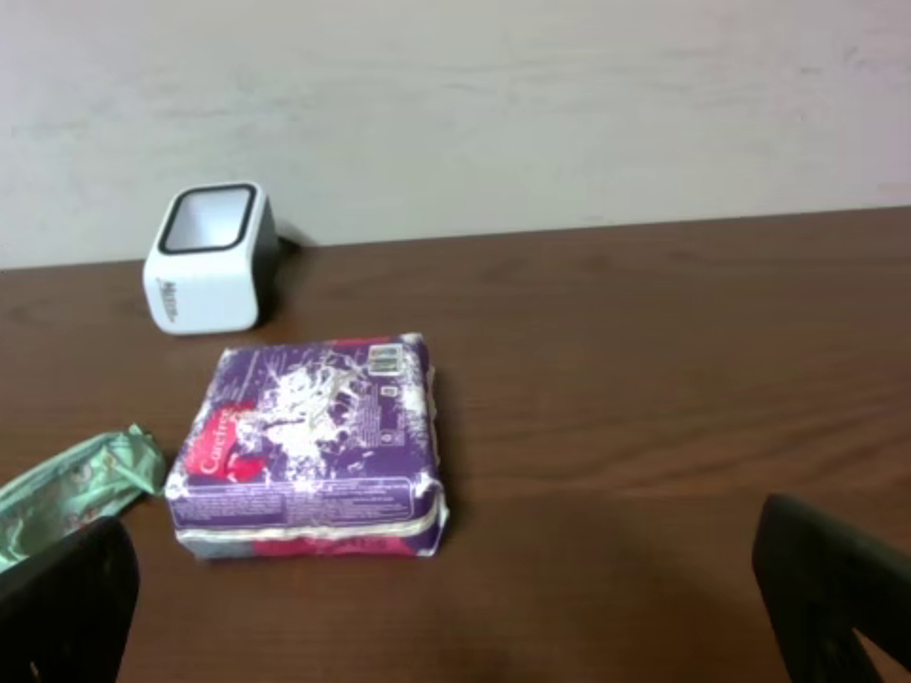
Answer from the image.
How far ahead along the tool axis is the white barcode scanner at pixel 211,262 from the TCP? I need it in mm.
I'd say 375 mm.
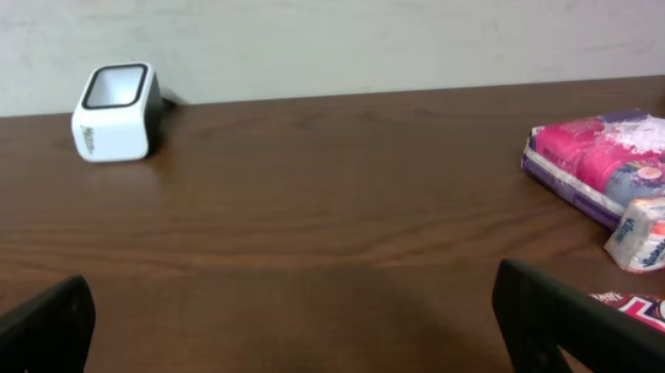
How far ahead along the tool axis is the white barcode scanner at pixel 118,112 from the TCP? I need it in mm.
I'd say 368 mm.
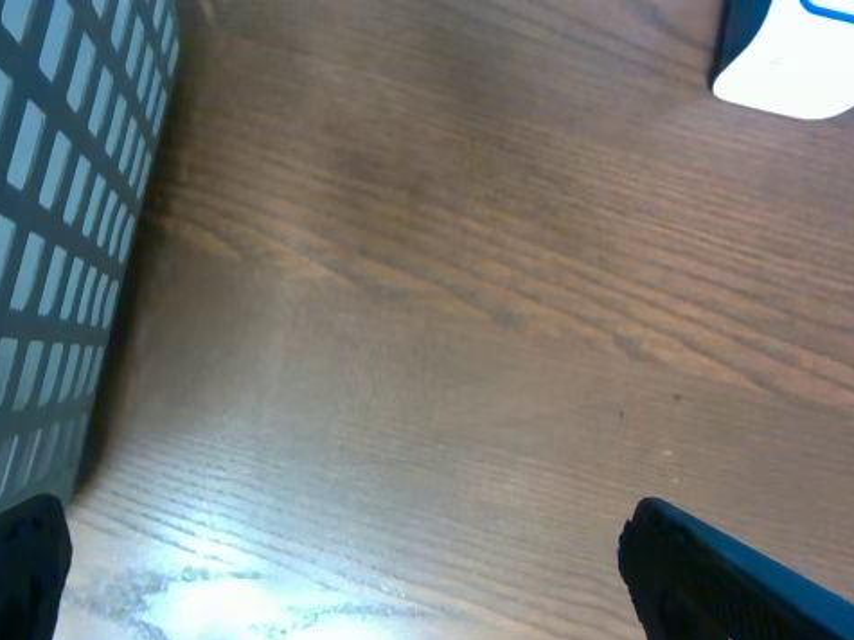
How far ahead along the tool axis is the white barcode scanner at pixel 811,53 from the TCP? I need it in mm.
I'd say 311 mm.
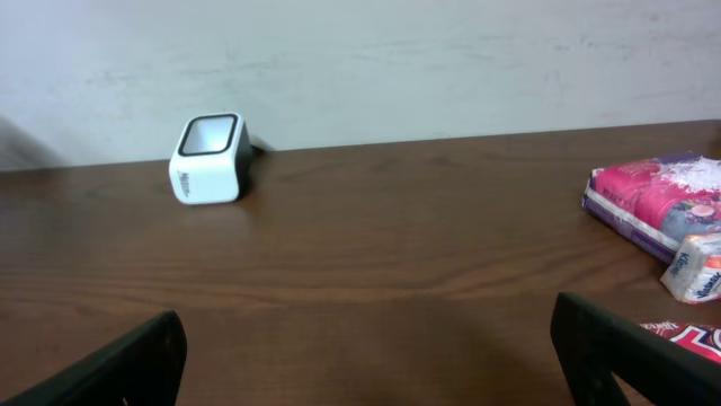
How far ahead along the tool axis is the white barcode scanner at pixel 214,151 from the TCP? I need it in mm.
I'd say 386 mm.
